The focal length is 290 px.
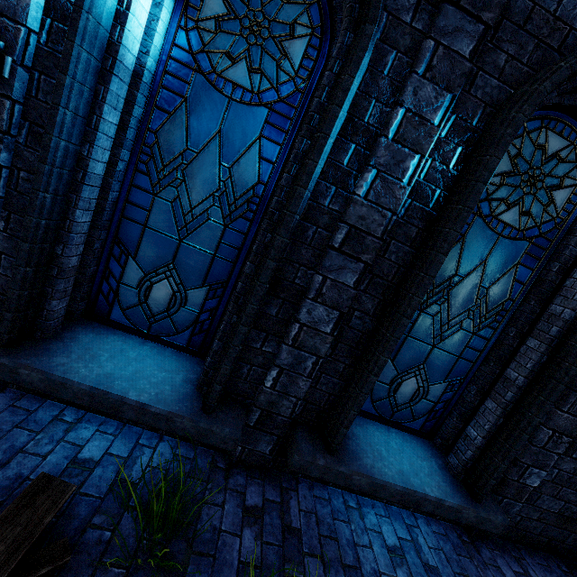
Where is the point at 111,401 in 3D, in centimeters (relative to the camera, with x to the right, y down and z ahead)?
(-147, 94, 240)

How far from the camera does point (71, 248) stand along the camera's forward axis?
241cm

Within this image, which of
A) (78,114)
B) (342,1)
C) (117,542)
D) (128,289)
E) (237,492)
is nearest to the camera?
(117,542)

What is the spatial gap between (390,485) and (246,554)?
4.77 feet

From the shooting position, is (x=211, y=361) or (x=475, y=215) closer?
(x=211, y=361)

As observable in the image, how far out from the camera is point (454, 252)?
120 inches

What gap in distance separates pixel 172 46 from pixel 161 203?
130 cm

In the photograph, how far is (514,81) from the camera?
2.31 metres

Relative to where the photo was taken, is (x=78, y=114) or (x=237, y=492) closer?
(x=78, y=114)

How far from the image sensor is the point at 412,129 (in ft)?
7.52

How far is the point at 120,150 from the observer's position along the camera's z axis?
2.53m

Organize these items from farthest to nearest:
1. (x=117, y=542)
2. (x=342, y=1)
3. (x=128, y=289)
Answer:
(x=128, y=289)
(x=342, y=1)
(x=117, y=542)

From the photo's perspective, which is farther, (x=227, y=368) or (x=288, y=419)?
(x=288, y=419)

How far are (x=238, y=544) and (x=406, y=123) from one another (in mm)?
3603

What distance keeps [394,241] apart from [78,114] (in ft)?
8.62

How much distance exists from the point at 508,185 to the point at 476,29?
142cm

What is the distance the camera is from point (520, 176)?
2.89 m

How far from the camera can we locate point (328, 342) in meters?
2.71

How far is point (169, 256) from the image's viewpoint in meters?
2.89

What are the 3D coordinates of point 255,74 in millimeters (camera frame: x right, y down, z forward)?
(-290, -1884, 2539)

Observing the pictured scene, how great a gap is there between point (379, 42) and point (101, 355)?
350cm

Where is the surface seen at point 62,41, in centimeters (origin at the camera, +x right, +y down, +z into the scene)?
(-163, -177, 208)

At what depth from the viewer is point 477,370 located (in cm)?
343
